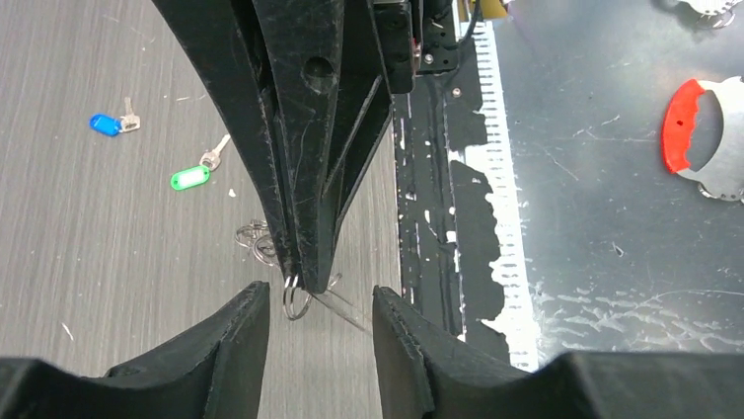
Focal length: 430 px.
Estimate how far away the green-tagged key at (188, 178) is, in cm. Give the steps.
Real size ≈ 5.0 cm
Edge pixels: (171, 184), (209, 171)
Size in pixels = sqrt((209 - 171)^2 + (184 - 171)^2) = 40 px
Distance from the camera = focal length * real size / size in pixels = 430 * 5.0 / 40 = 53.8 cm
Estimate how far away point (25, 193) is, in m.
0.53
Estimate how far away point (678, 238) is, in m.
0.43
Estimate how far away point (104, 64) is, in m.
0.58
